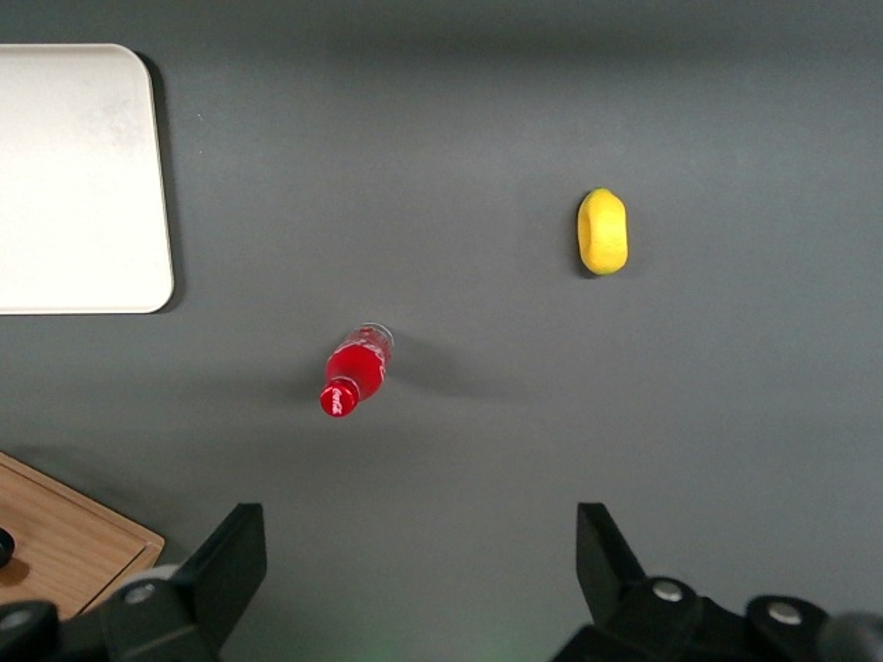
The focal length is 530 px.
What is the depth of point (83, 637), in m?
0.093
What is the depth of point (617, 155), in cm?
55.7
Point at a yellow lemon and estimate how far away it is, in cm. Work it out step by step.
Pixel: (603, 232)
Opposite edges: (602, 188), (602, 275)
Span in pixels = 275 - 188 = 87 px
True span ~ 8.7 cm
Depth = focal length * true span / span in pixels = 530 * 8.7 / 87 = 53.0 cm
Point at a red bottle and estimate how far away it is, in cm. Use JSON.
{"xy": [358, 371], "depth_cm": 45.0}
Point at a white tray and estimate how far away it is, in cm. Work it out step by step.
Pixel: (76, 179)
Opposite edges: (86, 44), (86, 313)
Span in pixels = 313 - 44 = 269 px
True span ~ 27.7 cm
Depth = focal length * true span / span in pixels = 530 * 27.7 / 269 = 54.6 cm
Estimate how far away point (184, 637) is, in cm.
7.7
